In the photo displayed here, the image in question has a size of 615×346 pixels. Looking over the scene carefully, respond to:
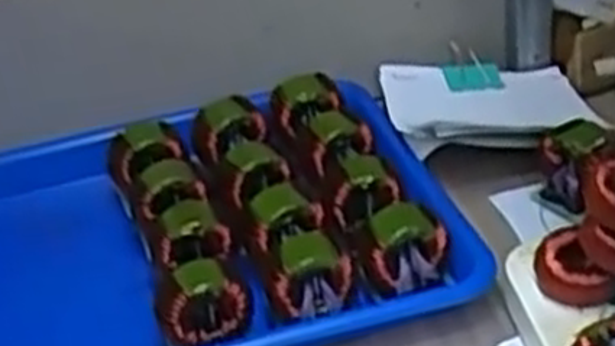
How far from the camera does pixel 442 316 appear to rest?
0.591 metres

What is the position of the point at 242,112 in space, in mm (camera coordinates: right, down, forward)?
(-42, -39, 710)

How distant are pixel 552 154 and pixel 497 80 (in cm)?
10.7

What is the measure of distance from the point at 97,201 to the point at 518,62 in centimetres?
31.9

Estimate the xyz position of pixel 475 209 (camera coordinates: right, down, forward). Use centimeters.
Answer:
(10.9, 2.4, 71.4)

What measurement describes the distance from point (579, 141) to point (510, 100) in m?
0.117

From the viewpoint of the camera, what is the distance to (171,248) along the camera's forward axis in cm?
60.5

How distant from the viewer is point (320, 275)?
22.51 inches

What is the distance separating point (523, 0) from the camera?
0.786m

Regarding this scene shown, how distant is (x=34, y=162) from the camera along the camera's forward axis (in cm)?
72.9

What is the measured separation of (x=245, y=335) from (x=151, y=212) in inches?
4.52

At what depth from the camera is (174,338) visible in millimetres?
560

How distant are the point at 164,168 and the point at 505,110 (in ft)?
0.817

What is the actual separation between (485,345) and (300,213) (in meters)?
0.124

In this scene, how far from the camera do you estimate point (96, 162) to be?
730 mm

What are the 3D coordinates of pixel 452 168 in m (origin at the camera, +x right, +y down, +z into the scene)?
(0.091, -0.003, 0.693)

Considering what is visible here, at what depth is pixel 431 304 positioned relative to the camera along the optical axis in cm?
57.8

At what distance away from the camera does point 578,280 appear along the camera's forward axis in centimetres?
54.7
